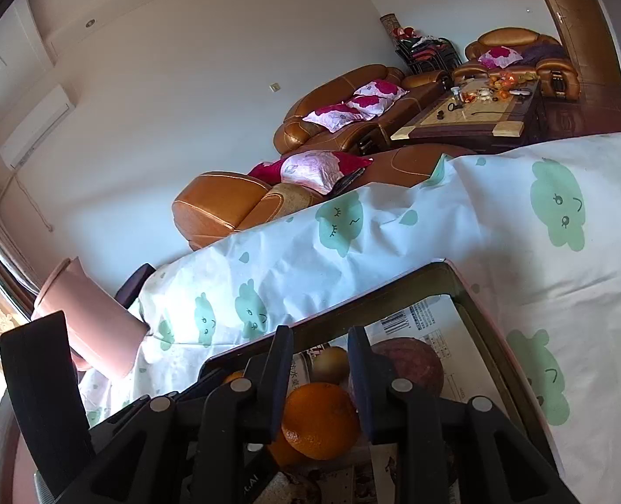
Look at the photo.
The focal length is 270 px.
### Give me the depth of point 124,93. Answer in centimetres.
165.2 centimetres

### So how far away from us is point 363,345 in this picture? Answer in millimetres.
96 millimetres

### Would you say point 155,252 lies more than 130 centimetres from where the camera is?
Yes

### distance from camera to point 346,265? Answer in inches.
8.0 inches

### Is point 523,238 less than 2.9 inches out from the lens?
No

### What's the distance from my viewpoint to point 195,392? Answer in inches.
5.9 inches

